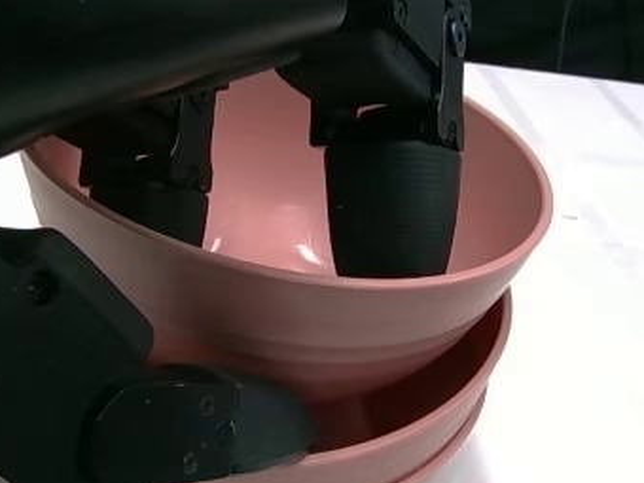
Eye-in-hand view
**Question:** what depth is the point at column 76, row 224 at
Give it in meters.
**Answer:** approx. 0.127 m

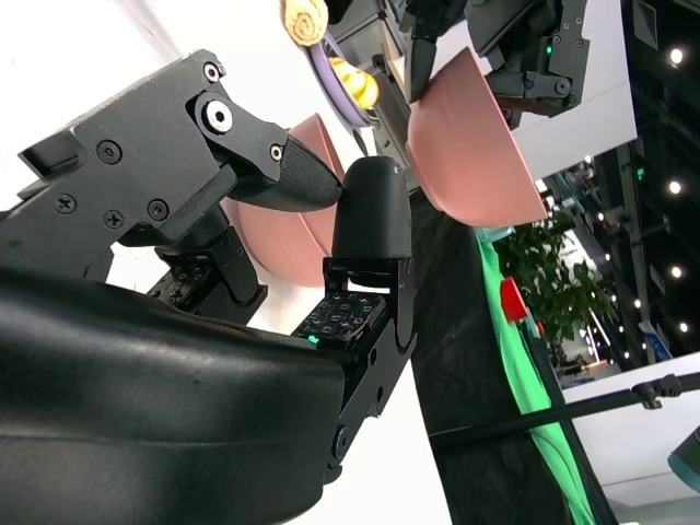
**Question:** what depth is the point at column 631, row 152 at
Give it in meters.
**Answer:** approx. 4.126 m

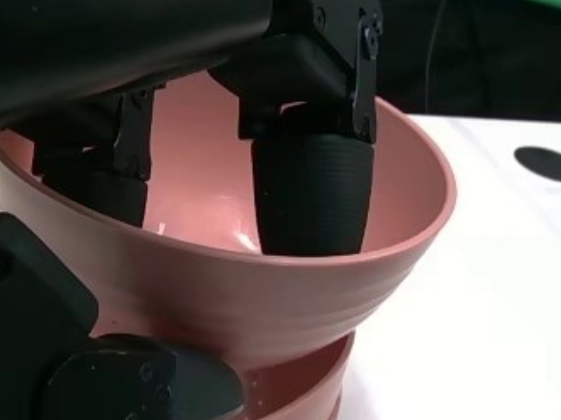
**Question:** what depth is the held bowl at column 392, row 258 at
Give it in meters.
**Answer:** approx. 0.130 m

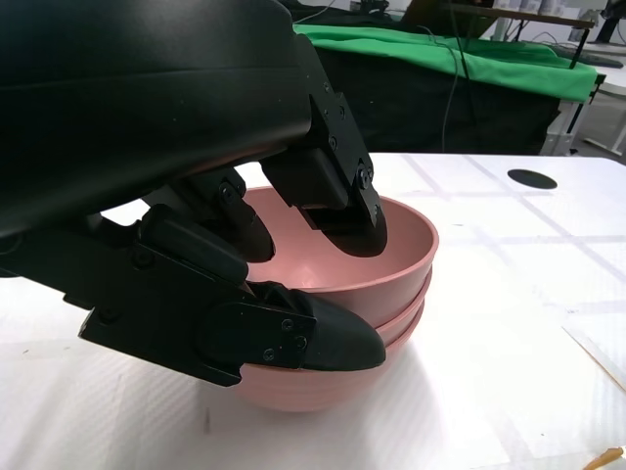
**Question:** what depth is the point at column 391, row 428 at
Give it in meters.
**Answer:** approx. 0.184 m

